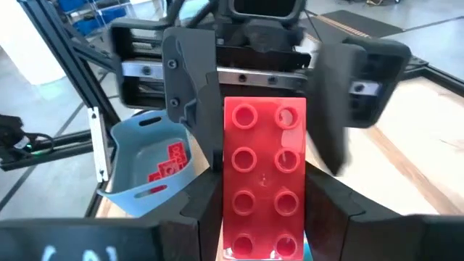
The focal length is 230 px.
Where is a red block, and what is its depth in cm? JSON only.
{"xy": [264, 120], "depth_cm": 9.0}
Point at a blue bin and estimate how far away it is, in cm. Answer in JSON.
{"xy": [142, 140], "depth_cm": 49.3}
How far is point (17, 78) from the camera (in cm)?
408.6
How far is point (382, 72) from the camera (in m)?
0.152
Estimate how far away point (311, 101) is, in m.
0.138
